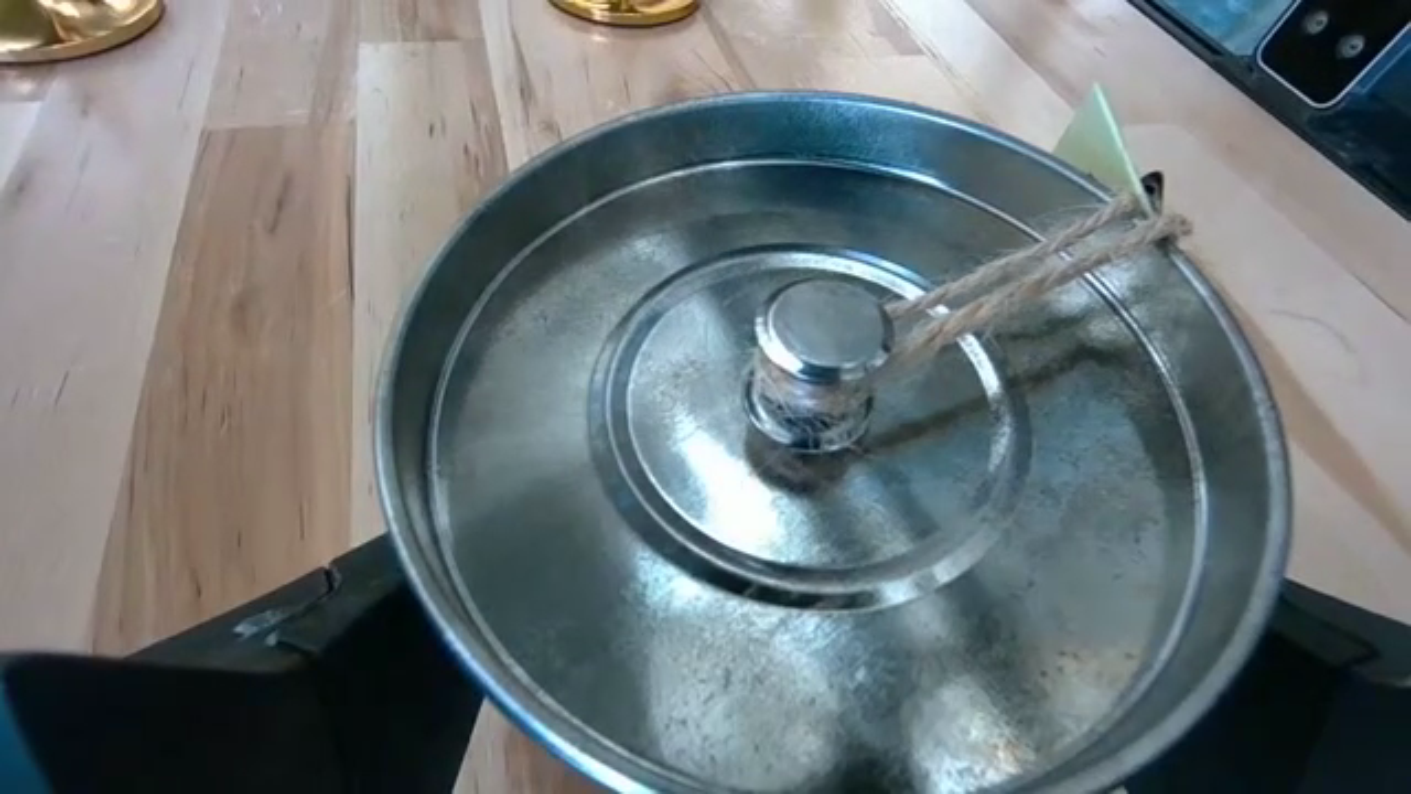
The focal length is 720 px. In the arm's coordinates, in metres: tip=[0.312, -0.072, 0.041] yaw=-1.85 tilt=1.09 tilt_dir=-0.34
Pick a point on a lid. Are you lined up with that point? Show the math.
Lid: at (796, 574)
Going straight down, the gripper lands at: (776, 528)
Gap right in the picture ≈ -0.003 m
Gap up in the picture ≈ -0.022 m
Picture right, in the arm's axes = (cos(yaw), sin(yaw)) = (cos(-1.85), sin(-1.85)) = (-0.276, -0.961)
Picture up, in the arm's axes = (-sin(yaw), cos(yaw)) = (0.961, -0.276)
Move = gap right × picture right + gap up × picture up = -0.003 × (-0.276, -0.961) + (-0.022) × (0.961, -0.276) = (-0.020, 0.009) m
Target = tip + move = (0.312, -0.072) + (-0.020, 0.009) = (0.292, -0.063) m
Distance to move = √((-0.020)² + 0.009²) = 0.022 m
Lined up (within 0.02 m)? 0.022 ≥ 0.02, so no
